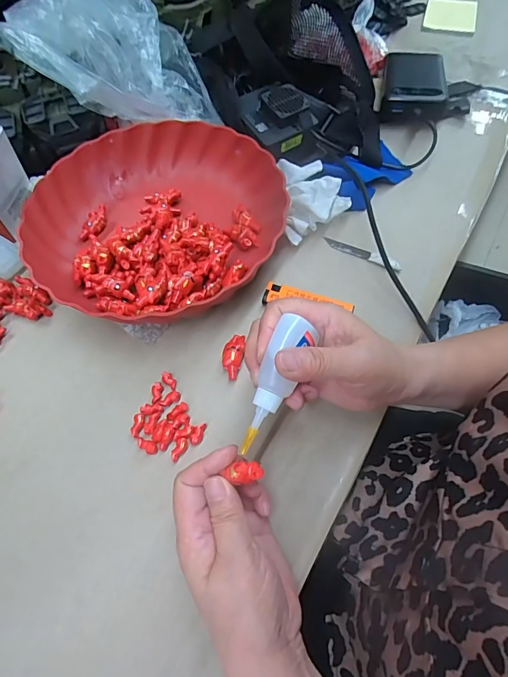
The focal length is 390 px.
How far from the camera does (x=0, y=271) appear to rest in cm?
39.6

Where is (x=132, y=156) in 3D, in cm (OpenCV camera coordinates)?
(-13.7, -20.4, 44.8)

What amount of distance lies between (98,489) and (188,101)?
1.366 feet

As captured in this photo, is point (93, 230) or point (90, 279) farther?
point (93, 230)

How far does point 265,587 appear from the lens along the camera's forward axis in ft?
0.68

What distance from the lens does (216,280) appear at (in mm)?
363

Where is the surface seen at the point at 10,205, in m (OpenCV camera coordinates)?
(-0.255, -0.138, 0.415)

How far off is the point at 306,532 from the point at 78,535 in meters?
0.16

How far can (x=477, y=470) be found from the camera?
22.4 cm

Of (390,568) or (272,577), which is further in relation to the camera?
(390,568)

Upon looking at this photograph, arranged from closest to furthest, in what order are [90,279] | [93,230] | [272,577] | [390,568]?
[272,577] → [390,568] → [90,279] → [93,230]

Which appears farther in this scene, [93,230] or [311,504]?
[93,230]

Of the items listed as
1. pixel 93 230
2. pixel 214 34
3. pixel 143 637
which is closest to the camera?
pixel 143 637

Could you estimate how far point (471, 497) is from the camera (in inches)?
8.64

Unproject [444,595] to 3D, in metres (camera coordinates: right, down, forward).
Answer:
(0.096, 0.130, 0.194)

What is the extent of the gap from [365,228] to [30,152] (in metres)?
0.39

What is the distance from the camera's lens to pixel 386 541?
30.1cm

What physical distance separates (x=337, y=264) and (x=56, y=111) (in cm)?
34.7

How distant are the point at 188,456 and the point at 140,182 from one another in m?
0.32

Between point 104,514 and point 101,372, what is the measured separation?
11.9 centimetres

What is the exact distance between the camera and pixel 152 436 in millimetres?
307

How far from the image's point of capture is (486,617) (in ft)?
0.56

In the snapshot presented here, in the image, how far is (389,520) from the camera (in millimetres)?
312
